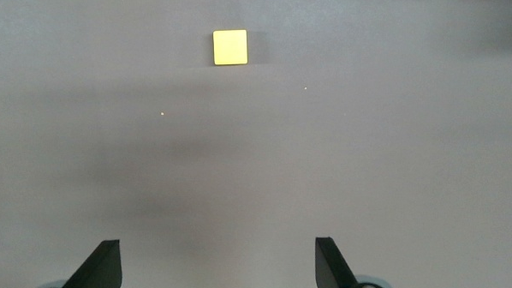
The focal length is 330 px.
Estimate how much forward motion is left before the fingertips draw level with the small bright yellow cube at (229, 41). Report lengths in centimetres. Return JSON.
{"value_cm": 35.7}
